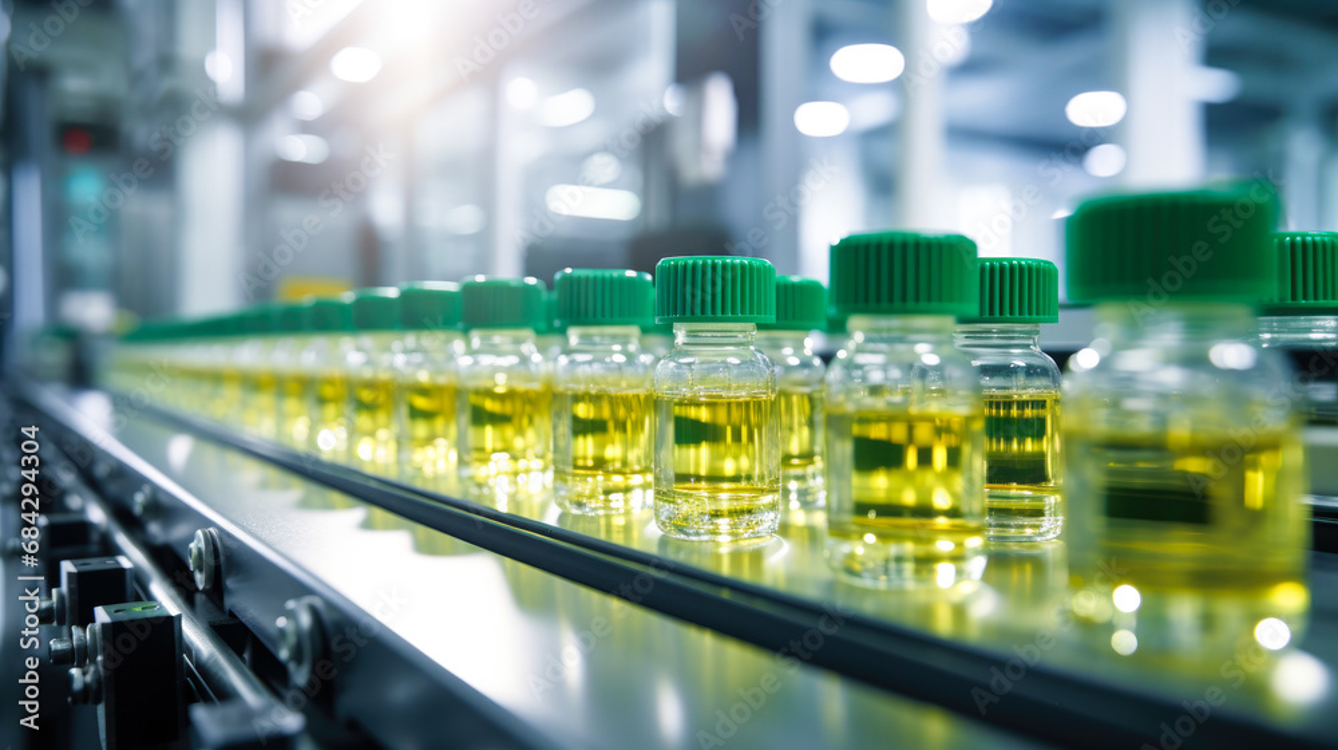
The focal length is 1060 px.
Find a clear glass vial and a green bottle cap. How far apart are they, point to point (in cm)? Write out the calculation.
Clear glass vial: at (1180, 433), depth ≈ 12.2 cm
Green bottle cap: at (1175, 247), depth ≈ 11.7 cm
Gap in the image plane ≈ 2.1 cm
Depth gap = 12.2 - 11.7 = 0.5 cm
Total distance = √(gap in the image plane² + depth gap²) = √(2.1² + 0.5²) = 2.2 cm
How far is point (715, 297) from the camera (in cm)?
17.5
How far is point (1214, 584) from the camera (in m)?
0.116
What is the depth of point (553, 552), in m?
0.177
